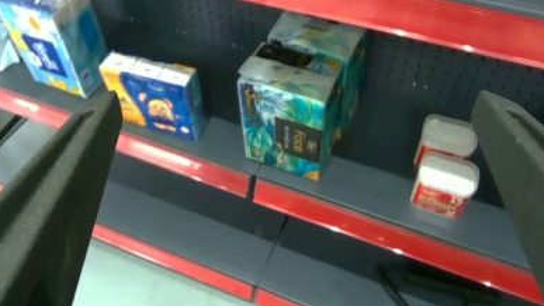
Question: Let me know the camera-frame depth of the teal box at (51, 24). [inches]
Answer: 28.8

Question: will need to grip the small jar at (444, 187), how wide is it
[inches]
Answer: 3.1

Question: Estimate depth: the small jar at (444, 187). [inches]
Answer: 25.9

